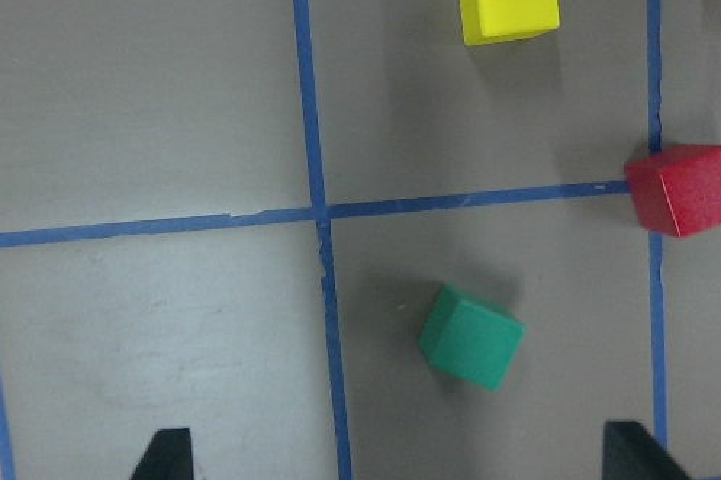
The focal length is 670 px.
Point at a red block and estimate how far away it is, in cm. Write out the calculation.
Position in the image: (686, 195)
Edges: (671, 148), (699, 230)
Span in the image = sqrt((699 - 671)**2 + (230 - 148)**2) = 87 px
Physical span ~ 6.1 cm
Depth = focal length * physical span / span in the image = 670 * 6.1 / 87 = 47.0 cm
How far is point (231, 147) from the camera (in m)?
0.462
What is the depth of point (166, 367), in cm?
47.7
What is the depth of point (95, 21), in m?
0.446
